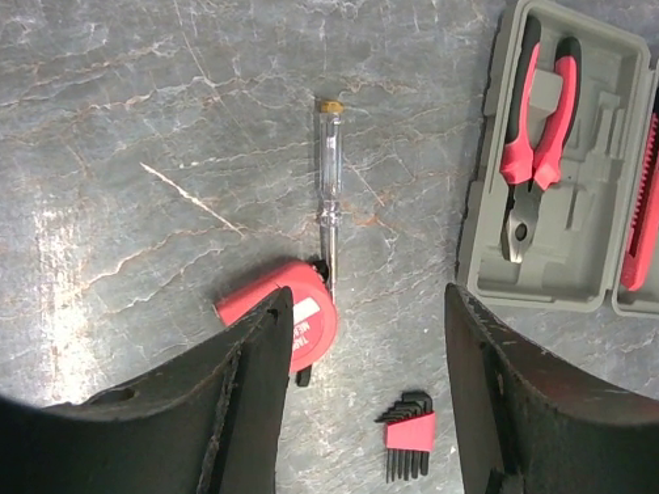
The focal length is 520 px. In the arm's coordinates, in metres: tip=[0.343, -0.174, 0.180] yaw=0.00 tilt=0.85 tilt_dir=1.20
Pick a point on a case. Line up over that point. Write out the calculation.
Case: at (569, 271)
Where the gripper would land: (263, 245)
Gap right in the picture ≈ 0.225 m
Gap up in the picture ≈ -0.029 m
Picture right, in the arm's axes = (cos(yaw), sin(yaw)) = (cos(0.00), sin(0.00)) = (1.000, 0.000)
Picture up, in the arm's axes = (-sin(yaw), cos(yaw)) = (0.000, 1.000)
Move = gap right · picture right + gap up · picture up = 0.225 · (1.000, 0.000) + (-0.029) · (0.000, 1.000) = (0.225, -0.029) m
Target = tip + move = (0.343, -0.174) + (0.225, -0.029) = (0.568, -0.203) m
Distance to move = √(0.225² + (-0.029)²) = 0.227 m
Lined up before moving (within 0.02 m)? 0.227 ≥ 0.02, so no
